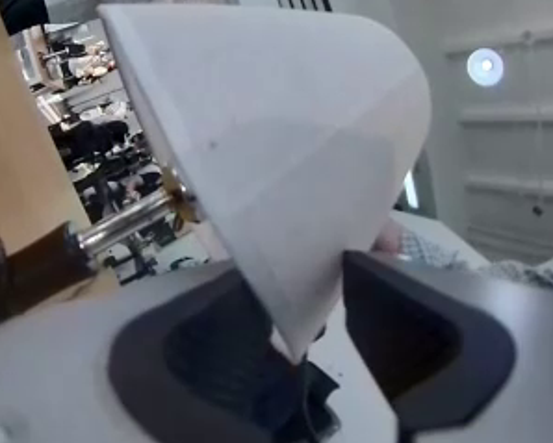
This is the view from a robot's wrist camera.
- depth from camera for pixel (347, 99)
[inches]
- About 4.2 inches.
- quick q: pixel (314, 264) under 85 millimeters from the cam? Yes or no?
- No.
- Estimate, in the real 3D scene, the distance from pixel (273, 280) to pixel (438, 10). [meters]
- About 4.752 meters.
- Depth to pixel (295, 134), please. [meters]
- About 0.097 meters.
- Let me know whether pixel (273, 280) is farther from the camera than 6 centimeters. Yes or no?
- Yes.
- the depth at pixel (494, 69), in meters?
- About 2.797 meters.
